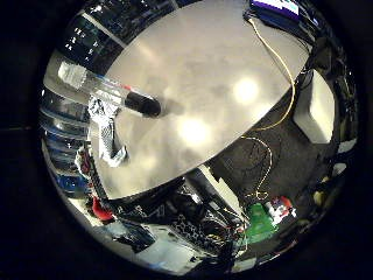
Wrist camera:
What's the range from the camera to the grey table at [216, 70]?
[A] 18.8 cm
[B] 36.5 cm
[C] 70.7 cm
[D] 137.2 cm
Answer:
A
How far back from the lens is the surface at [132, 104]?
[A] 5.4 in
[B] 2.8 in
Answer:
A
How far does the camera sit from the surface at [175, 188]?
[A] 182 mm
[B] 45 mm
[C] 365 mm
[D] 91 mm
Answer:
C
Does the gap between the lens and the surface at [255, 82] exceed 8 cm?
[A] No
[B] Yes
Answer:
B
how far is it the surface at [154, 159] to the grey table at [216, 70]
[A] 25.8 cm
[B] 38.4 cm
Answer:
A
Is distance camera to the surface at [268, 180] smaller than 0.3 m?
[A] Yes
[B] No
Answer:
B
